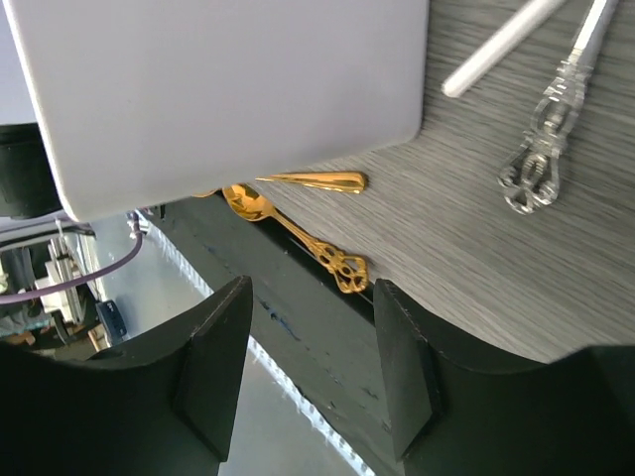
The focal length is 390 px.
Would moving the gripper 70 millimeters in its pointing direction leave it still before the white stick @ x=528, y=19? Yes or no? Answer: no
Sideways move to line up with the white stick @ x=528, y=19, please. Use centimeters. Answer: 6.9 centimeters right or so.
